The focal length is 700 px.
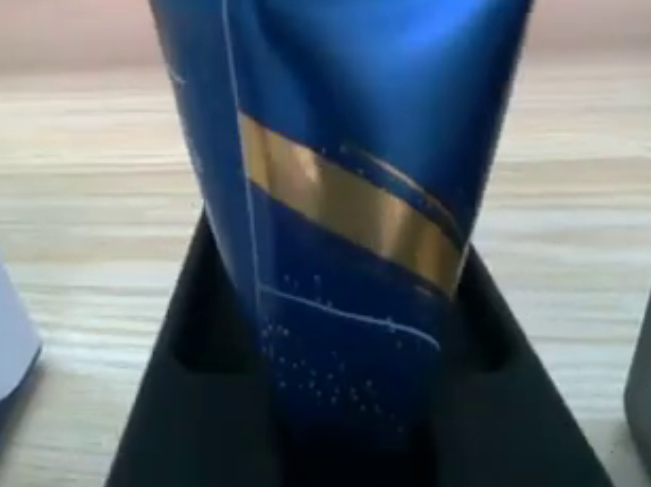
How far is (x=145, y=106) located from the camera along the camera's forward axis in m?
0.307

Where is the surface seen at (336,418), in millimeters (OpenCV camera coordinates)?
(1, 19, 77)

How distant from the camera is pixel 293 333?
0.071 metres

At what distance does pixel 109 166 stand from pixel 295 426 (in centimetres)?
21.5

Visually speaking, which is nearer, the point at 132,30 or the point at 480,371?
the point at 480,371

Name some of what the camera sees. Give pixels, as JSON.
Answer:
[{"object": "gold band", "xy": [353, 206]}]

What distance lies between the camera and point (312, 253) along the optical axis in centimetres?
6.5

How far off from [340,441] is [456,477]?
1.4 centimetres

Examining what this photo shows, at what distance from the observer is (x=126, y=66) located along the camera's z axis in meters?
0.342

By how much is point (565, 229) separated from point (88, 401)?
149 mm

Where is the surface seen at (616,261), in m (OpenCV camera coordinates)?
(0.084, 0.005, 0.210)

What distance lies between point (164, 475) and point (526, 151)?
21.5 centimetres

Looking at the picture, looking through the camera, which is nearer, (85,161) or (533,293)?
(533,293)

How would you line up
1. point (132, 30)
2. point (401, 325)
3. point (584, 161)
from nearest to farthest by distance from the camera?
point (401, 325) < point (584, 161) < point (132, 30)

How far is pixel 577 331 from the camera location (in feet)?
0.628

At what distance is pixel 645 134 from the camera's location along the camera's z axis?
25.9 centimetres

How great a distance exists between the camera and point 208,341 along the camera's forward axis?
0.283 ft

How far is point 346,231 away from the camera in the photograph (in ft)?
0.207
